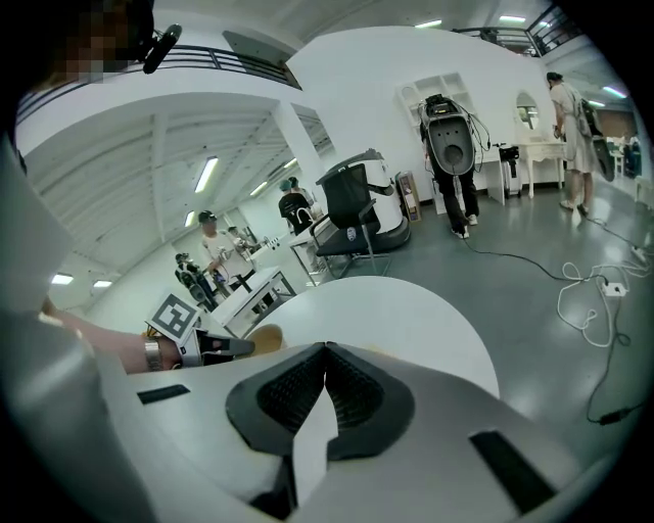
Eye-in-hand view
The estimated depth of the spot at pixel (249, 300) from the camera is 3.7 ft.
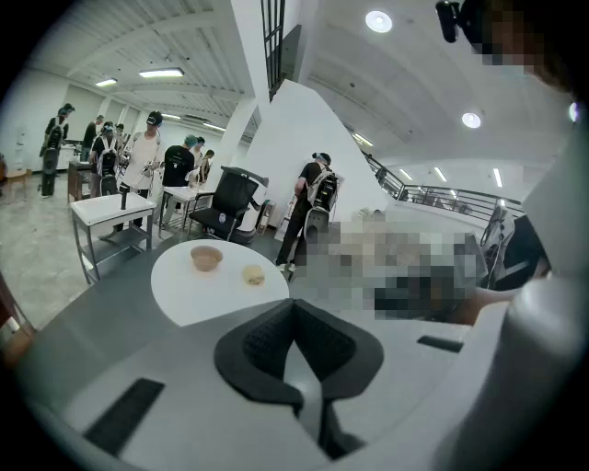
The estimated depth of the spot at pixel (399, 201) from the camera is 17.2 ft.
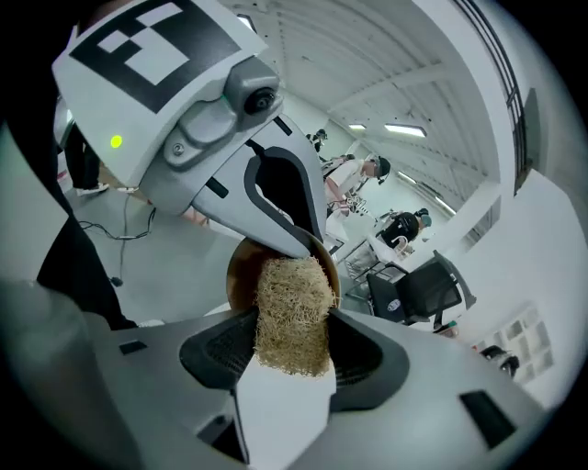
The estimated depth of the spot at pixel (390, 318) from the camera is 2.9 ft.
